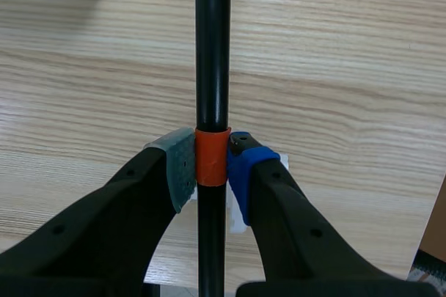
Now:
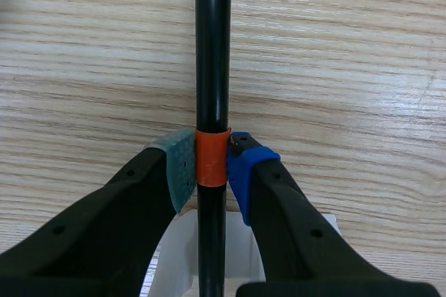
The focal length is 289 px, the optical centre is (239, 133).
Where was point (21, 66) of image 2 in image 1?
[91, 50]
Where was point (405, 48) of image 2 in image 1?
[321, 40]
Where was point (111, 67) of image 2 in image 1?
[144, 51]
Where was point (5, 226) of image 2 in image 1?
[65, 162]
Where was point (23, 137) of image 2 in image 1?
[86, 97]
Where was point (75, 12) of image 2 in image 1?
[127, 19]
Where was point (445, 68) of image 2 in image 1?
[348, 53]
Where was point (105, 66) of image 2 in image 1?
[141, 50]
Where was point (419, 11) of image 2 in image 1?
[326, 18]
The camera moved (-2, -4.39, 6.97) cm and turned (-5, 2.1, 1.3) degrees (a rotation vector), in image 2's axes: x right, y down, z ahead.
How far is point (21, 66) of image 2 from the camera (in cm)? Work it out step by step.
Same point in image 1: (91, 50)
Lens distortion: small
Without the rotation = (91, 50) rotated by (5, -2.1, -1.3) degrees = (70, 24)
Disparity in x = 70 − 21 = 49 px
Pixels from centre = 70 − 239 = -169 px
Depth = (focal length × move right − pixels from centre × move ahead) ÷ disparity = (289 × (-2) − (-169) × 6.97) ÷ 49 = (-578 − (-1177.93)) ÷ 49 = 599.93 ÷ 49 = 12.2 cm
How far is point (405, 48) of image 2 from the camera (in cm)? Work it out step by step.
Same point in image 1: (321, 40)
Lens distortion: small
Without the rotation = (321, 40) rotated by (5, -2.1, -1.3) degrees = (310, 11)
Disparity in x = 310 − 405 = -95 px
Pixels from centre = 310 − 239 = 71 px
Depth = (focal length × move right − pixels from centre × move ahead) ÷ disparity = (289 × (-2) − 71 × 6.97) ÷ (-95) = (-578 − 494.87) ÷ (-95) = -1072.87 ÷ (-95) = 11.3 cm
